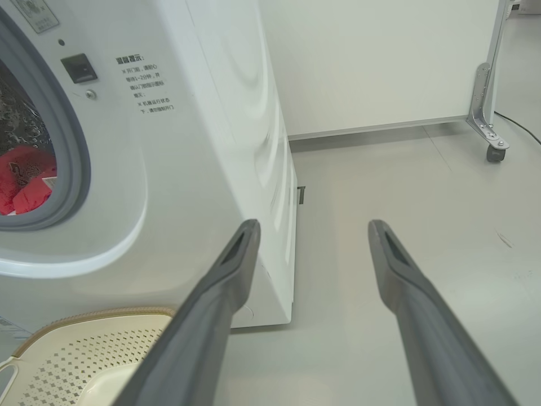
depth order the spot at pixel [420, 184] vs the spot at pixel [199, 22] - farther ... The spot at pixel [420, 184].
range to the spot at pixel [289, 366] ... 416 mm.
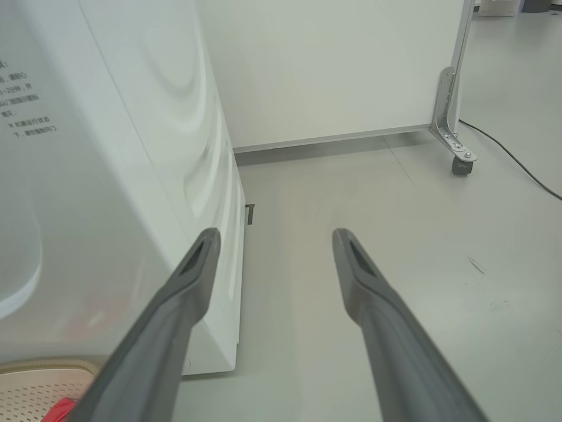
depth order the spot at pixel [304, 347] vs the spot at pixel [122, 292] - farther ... The spot at pixel [304, 347].
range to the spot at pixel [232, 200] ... 535 mm.
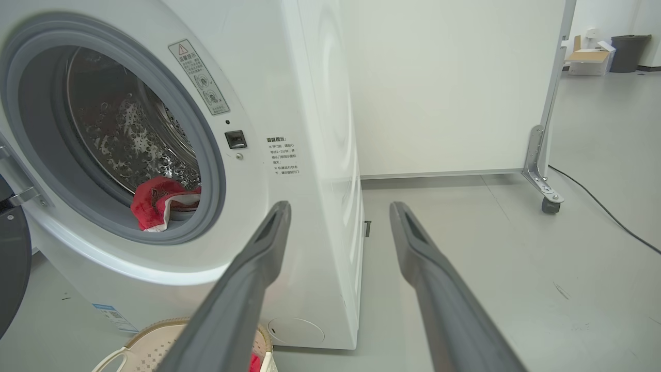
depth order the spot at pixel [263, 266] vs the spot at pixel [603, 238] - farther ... The spot at pixel [603, 238].
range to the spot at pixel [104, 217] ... 367 mm.
